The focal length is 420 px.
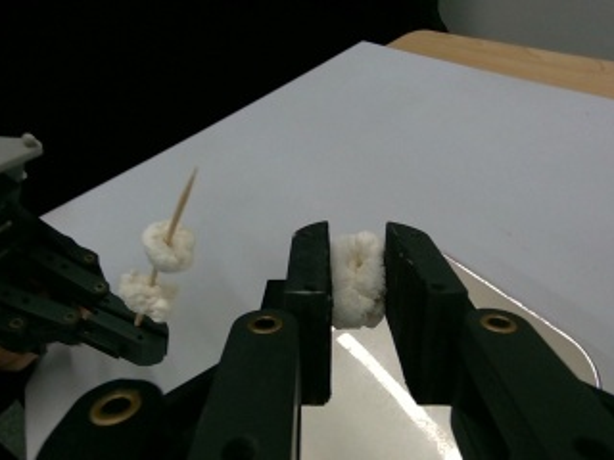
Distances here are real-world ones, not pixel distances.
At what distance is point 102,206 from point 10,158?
32.1cm

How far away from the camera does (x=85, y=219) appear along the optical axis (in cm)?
45.8

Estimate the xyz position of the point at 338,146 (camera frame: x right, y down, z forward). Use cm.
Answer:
(3.2, -8.3, 41.6)

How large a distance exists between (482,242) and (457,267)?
4.0 cm

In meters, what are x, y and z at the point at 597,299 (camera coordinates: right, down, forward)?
(0.161, 0.039, 0.224)

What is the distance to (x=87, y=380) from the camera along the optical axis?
0.293 m

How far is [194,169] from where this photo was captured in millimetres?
469

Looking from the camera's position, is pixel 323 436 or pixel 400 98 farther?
pixel 400 98

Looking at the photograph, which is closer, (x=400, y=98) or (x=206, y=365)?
(x=206, y=365)

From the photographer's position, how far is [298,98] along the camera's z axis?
52.5 centimetres

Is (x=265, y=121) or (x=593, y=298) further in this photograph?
(x=265, y=121)

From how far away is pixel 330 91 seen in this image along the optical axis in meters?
0.513

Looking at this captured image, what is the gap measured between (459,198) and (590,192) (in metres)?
0.086

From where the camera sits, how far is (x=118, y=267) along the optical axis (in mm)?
377

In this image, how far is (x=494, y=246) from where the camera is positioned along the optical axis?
0.889 ft

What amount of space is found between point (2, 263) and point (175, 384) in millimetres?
126

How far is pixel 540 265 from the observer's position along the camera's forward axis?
0.250 m

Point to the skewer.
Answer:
(179, 209)
